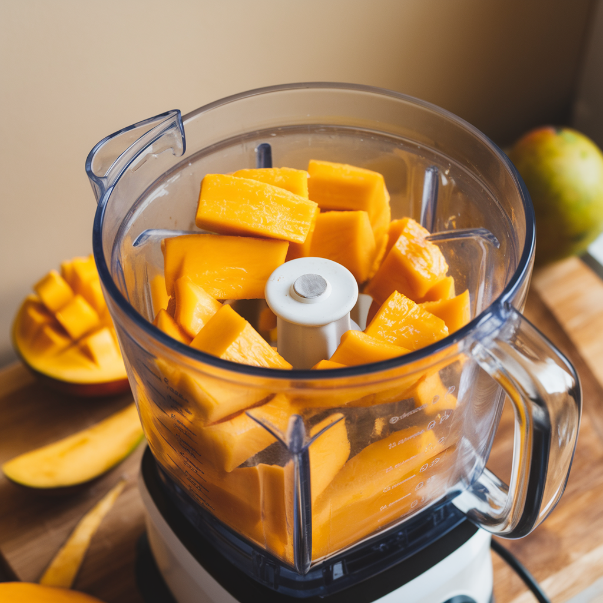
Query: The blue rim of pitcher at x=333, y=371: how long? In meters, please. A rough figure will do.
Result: 0.16 meters.
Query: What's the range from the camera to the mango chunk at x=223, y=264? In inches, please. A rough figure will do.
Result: 16 inches.
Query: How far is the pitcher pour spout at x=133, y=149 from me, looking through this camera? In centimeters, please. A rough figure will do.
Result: 43 centimeters.
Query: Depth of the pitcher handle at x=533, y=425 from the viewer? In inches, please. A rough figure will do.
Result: 14 inches.
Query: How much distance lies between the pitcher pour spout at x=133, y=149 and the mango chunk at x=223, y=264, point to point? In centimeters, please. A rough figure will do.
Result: 7 centimeters.
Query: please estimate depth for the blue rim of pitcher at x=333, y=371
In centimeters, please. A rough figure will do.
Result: 33 centimeters.
